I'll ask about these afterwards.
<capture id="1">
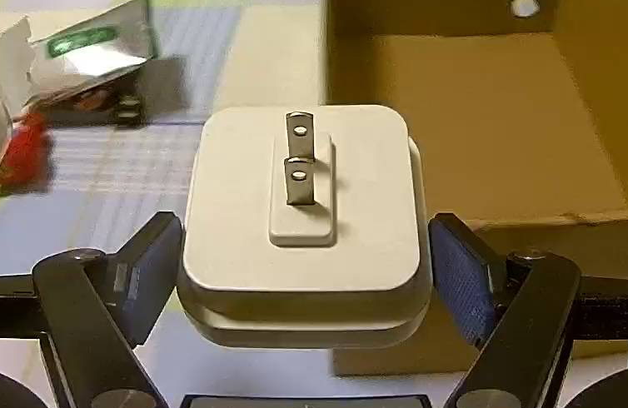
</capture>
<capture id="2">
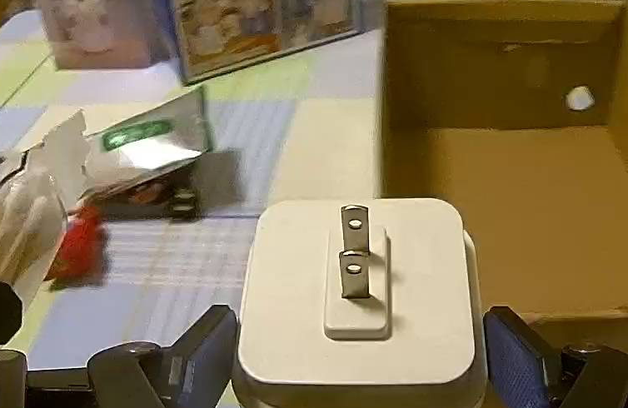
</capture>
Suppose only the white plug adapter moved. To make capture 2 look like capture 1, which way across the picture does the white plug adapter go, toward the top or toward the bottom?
toward the top

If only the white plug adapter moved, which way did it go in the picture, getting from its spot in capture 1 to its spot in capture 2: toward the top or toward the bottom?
toward the bottom

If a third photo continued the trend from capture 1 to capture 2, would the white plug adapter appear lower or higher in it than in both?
lower

